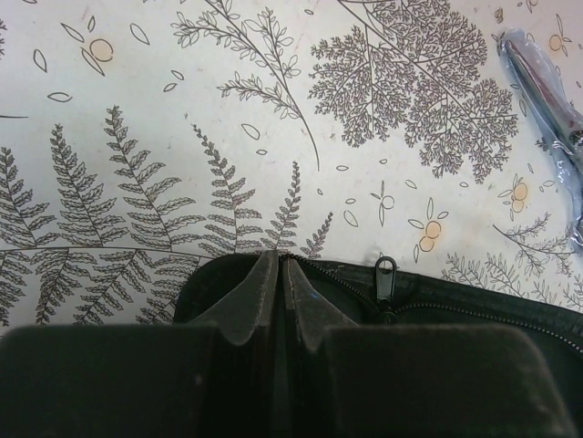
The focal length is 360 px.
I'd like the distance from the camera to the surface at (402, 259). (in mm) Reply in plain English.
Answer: The depth is 177 millimeters.
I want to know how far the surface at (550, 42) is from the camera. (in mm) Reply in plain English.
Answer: Its depth is about 186 millimeters.
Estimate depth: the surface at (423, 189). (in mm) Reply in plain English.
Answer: It's 174 millimeters away.
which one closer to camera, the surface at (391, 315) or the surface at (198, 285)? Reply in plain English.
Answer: The nearer one is the surface at (198, 285).
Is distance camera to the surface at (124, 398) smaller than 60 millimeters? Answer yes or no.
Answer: yes
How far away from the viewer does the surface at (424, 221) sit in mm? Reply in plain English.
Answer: Roughly 177 millimeters from the viewpoint.
